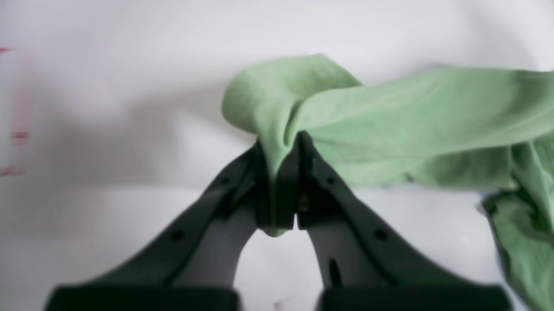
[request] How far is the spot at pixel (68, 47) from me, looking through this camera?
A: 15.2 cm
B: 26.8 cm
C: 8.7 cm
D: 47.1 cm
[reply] B
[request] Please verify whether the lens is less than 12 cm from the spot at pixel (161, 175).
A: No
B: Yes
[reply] A
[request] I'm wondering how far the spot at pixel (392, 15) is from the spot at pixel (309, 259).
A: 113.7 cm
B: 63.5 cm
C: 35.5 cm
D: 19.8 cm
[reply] C
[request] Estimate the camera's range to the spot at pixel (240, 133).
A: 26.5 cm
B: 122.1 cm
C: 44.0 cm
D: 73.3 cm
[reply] A
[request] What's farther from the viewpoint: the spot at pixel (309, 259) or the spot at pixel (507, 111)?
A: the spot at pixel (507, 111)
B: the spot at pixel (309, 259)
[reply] A
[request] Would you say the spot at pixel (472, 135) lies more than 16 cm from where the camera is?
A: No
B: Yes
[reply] B
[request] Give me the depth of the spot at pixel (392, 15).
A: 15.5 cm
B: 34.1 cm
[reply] B
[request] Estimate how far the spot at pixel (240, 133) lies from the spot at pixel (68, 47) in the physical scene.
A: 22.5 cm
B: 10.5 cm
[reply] A
